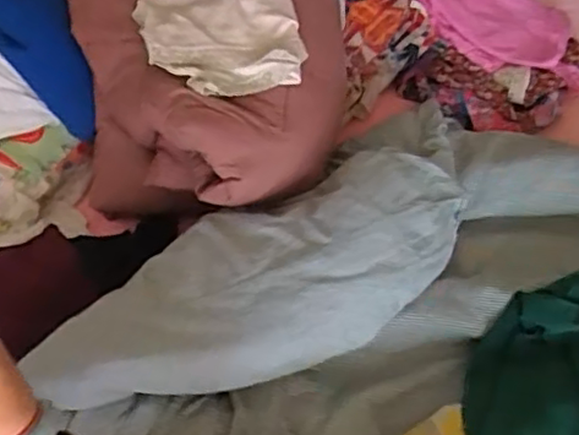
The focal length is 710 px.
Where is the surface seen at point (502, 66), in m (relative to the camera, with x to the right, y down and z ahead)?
(0.297, -0.210, 0.961)

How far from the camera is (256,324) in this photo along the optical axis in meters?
0.647

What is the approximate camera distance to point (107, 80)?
2.658ft

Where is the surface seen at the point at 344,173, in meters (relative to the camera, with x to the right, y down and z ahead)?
(0.058, -0.046, 0.735)

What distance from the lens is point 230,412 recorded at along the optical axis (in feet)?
2.249

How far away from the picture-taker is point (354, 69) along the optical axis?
92.4cm

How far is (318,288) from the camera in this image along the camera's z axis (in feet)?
2.178

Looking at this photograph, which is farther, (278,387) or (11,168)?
(11,168)

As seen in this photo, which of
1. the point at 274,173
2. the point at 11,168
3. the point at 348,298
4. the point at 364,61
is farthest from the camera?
the point at 364,61

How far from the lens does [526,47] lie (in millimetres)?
982

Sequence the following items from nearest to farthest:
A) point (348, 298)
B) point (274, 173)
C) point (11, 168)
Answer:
point (348, 298)
point (274, 173)
point (11, 168)

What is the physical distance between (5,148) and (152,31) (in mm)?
225

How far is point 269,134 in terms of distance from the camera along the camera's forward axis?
73.7 cm

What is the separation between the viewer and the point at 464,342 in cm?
72.4

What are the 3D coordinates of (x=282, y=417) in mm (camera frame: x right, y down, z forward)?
(-6, 188, 679)

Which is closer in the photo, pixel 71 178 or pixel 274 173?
pixel 274 173

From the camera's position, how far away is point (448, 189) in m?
0.749

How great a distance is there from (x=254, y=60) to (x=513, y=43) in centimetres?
44.3

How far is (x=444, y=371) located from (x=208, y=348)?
246mm

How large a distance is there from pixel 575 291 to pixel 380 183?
0.746 feet

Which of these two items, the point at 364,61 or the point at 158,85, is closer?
the point at 158,85

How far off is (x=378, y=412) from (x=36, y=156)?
0.487 m

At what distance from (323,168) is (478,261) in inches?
8.21
